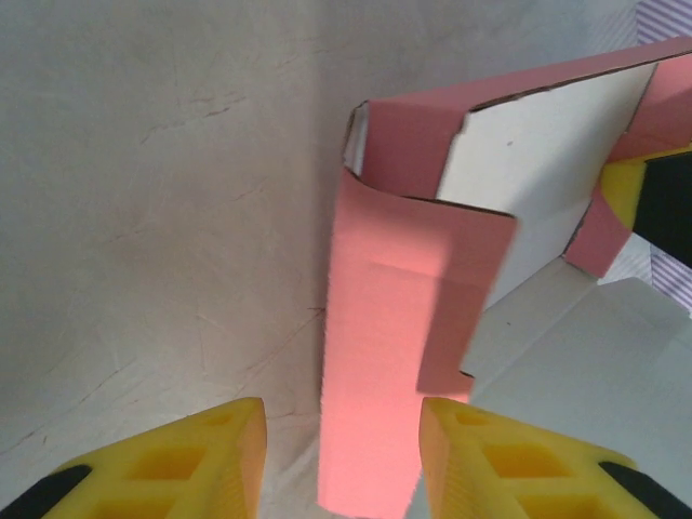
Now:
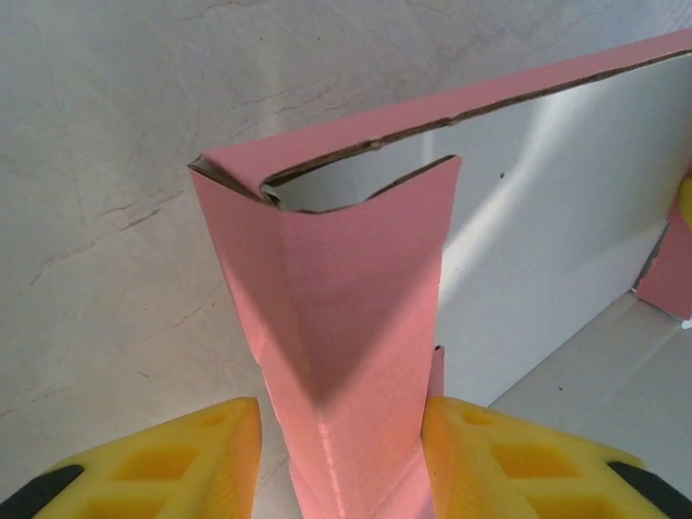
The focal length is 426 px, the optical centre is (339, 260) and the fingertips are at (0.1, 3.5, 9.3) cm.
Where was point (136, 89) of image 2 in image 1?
[220, 13]
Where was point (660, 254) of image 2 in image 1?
[584, 225]
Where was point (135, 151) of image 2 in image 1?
[216, 59]
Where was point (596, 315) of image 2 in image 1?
[537, 267]
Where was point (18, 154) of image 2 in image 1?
[141, 43]
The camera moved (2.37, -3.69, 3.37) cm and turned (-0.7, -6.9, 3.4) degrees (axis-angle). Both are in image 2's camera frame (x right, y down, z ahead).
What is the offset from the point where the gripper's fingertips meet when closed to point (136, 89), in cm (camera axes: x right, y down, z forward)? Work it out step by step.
Match in image 1: (220, 13)
Lens distortion: small
With the camera's turn undone = (220, 13) rotated by (0.7, 6.9, -3.4) degrees = (259, 19)
Disparity in x = 259 - 136 = 123 px
Pixels from centre = 259 - 339 = -80 px
Depth = (focal length * move right - pixels from centre * move ahead) / disparity = (426 * 2.37 - (-80) * 3.37) / 123 = (1009.62 - (-269.6)) / 123 = 1279.22 / 123 = 10.4 cm
Right of the camera = (x - centre x) * depth / focal length = (136 - 339) * 10.4 / 426 = -5.0 cm
Down from the camera = (y - centre y) * depth / focal length = (89 - 260) * 10.4 / 426 = -4.2 cm
Offset = (right, down, depth) - fingertips = (-5.0, -4.2, 10.4) - (0.1, 3.5, 9.3) = (-5.1, -7.7, 1.1) cm
Between the fingers? no
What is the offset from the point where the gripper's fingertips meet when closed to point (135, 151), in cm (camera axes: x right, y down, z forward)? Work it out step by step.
Match in image 1: (216, 59)
Lens distortion: small
With the camera's turn undone = (216, 59) rotated by (0.7, 6.9, -3.4) degrees = (258, 64)
Disparity in x = 258 - 135 = 123 px
Pixels from centre = 258 - 339 = -81 px
Depth = (focal length * move right - pixels from centre * move ahead) / disparity = (426 * 2.37 - (-81) * 3.37) / 123 = (1009.62 - (-272.97)) / 123 = 1282.59 / 123 = 10.4 cm
Right of the camera = (x - centre x) * depth / focal length = (135 - 339) * 10.4 / 426 = -5.0 cm
Down from the camera = (y - centre y) * depth / focal length = (151 - 260) * 10.4 / 426 = -2.7 cm
Offset = (right, down, depth) - fingertips = (-5.0, -2.7, 10.4) - (0.1, 3.5, 9.3) = (-5.1, -6.2, 1.1) cm
Between the fingers? no
